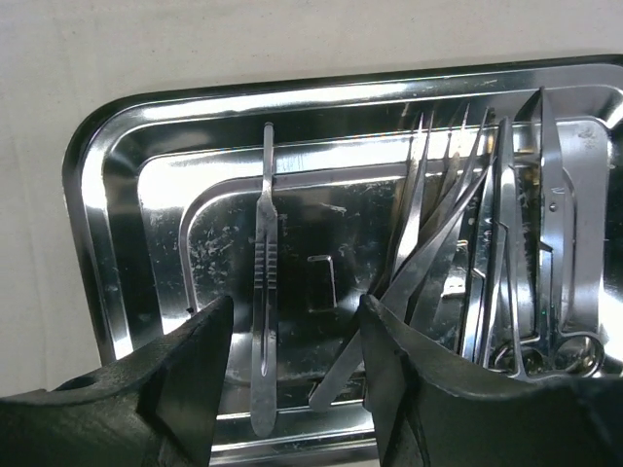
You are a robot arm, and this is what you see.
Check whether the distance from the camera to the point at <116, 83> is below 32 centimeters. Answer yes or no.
yes
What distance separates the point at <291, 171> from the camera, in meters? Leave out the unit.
0.154
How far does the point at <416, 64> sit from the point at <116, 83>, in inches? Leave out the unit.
4.6
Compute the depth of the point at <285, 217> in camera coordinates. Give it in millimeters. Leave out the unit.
157
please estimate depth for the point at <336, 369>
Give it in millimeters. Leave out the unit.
171
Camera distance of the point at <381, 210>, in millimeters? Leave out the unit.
159
